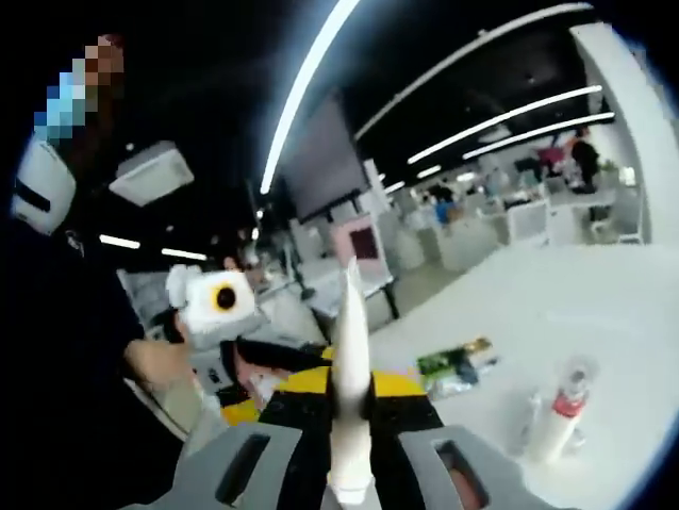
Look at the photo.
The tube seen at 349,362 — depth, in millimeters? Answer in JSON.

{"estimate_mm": 88}

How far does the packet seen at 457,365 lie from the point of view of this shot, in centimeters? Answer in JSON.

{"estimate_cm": 38.7}

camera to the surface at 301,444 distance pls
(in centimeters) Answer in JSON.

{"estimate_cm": 4.8}

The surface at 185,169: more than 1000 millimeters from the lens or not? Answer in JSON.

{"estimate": true}

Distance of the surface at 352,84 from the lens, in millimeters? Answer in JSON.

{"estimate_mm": 2321}

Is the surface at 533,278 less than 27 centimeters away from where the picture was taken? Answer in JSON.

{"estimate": false}

